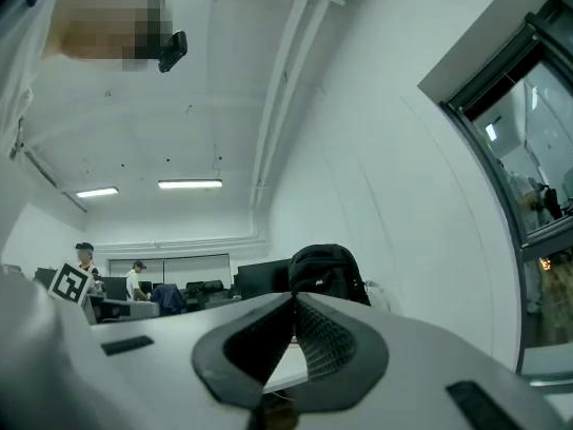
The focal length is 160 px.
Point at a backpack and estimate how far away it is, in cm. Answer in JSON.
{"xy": [324, 270], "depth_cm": 61.6}
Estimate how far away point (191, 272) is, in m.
3.271
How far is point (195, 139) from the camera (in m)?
2.290
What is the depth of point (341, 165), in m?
1.202
